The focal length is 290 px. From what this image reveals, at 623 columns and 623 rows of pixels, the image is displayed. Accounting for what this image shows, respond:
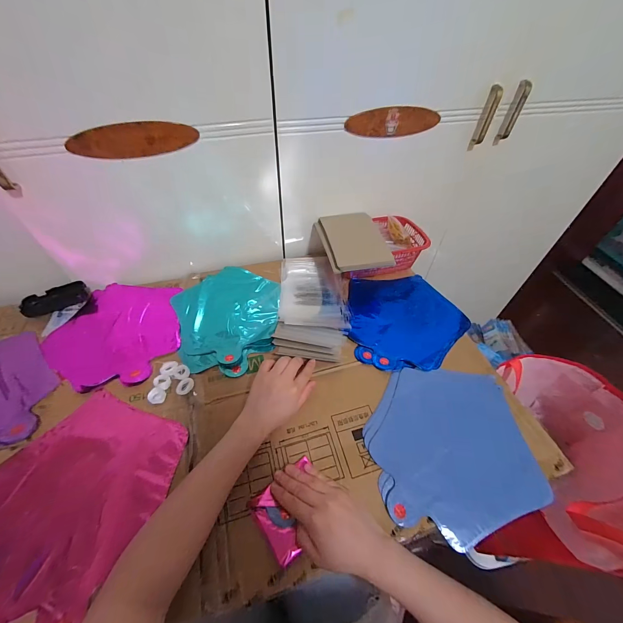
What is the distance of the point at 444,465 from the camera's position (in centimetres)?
42.4

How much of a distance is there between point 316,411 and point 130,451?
271 millimetres

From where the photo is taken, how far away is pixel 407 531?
0.366 meters

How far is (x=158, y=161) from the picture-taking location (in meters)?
0.528

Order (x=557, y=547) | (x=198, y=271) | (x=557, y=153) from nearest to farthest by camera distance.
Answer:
(x=557, y=547)
(x=198, y=271)
(x=557, y=153)

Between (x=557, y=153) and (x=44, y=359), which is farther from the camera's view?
(x=557, y=153)

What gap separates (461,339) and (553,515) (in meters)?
0.438

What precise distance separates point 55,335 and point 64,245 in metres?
0.176

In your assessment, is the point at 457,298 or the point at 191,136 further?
the point at 457,298

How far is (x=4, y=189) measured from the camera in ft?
1.488

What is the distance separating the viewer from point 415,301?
63.6cm

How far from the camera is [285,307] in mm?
587

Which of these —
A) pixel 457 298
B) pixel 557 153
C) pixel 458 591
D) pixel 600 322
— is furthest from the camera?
pixel 600 322

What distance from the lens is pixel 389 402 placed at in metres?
0.470

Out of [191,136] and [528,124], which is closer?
[191,136]

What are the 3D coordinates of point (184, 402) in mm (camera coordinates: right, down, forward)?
(-203, 145, 463)

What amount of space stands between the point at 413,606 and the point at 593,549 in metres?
0.473

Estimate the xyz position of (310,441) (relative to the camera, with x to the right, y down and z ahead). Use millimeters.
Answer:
(-2, 195, 433)

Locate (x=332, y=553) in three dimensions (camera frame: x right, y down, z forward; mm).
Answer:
(24, 272, 324)

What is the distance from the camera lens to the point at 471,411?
46.5 centimetres

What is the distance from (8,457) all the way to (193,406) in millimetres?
245

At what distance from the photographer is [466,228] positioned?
4.367 feet

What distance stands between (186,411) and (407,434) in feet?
1.139
